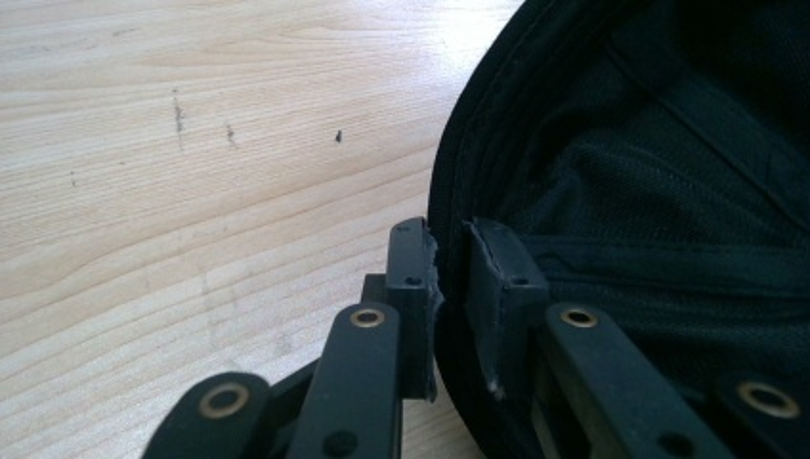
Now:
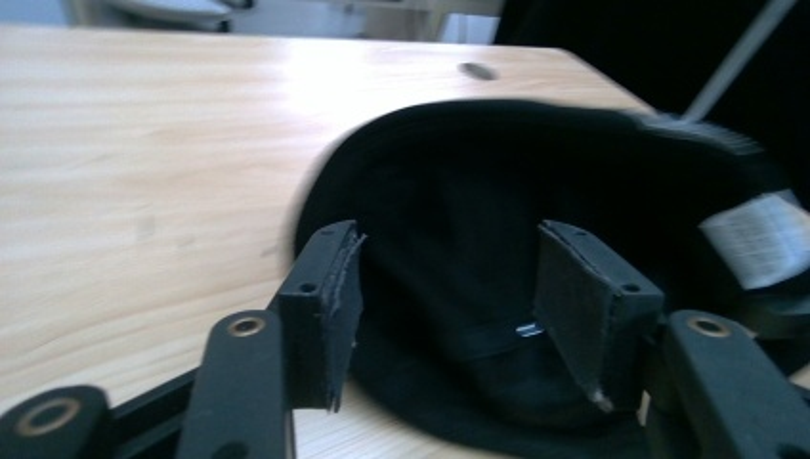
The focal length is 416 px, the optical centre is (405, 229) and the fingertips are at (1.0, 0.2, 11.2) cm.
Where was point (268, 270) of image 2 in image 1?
[346, 160]
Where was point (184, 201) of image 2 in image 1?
[227, 78]
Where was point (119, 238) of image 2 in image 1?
[151, 132]
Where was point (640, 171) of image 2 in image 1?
out of view
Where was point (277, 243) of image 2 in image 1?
[355, 125]
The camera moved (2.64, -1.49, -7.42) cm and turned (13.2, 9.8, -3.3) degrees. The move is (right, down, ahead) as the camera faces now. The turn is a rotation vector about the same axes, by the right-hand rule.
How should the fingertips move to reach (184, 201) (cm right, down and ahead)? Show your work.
Same point in image 1: (227, 78)
Lens distortion: small
With the camera's turn undone = (227, 78) rotated by (-13.2, -9.8, 3.3) degrees = (156, 159)
Parallax in y = 159 − 201 = -42 px
Pixels from centre = 159 − 229 = -70 px
Depth = (focal length × move down − pixels from centre × move ahead) ÷ parallax = (416 × (-1.49) − (-70) × (-7.42)) ÷ (-42) = (-619.84 − 519.4) ÷ (-42) = -1139.24 ÷ (-42) = 27.1 cm
Right of the camera = (x − centre x) × depth ÷ focal length = (184 − 405) × 27.1 ÷ 416 = -14.4 cm
Down from the camera = (y − centre y) × depth ÷ focal length = (201 − 229) × 27.1 ÷ 416 = -1.8 cm
Offset = (right, down, depth) − fingertips = (-14.4, -1.8, 27.1) − (1.0, 0.2, 11.2) = (-15.4, -2.0, 15.9) cm
Between the fingers? no
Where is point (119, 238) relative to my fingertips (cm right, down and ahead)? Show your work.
Same point in image 1: (151, 132)
Lens distortion: small
With the camera's turn undone = (151, 132) rotated by (-13.2, -9.8, 3.3) degrees = (56, 206)
Parallax in x = 56 − 119 = -63 px
Pixels from centre = 56 − 405 = -349 px
Depth = (focal length × move right − pixels from centre × move ahead) ÷ parallax = (416 × 2.64 − (-349) × (-7.42)) ÷ (-63) = (1098.24 − 2589.58) ÷ (-63) = -1491.34 ÷ (-63) = 23.7 cm
Right of the camera ≈ -16.5 cm
Down from the camera ≈ 0.5 cm
Offset = (right, down, depth) − fingertips = (-16.5, 0.5, 23.7) − (1.0, 0.2, 11.2) = (-17.5, 0.3, 12.5) cm
Between the fingers? no
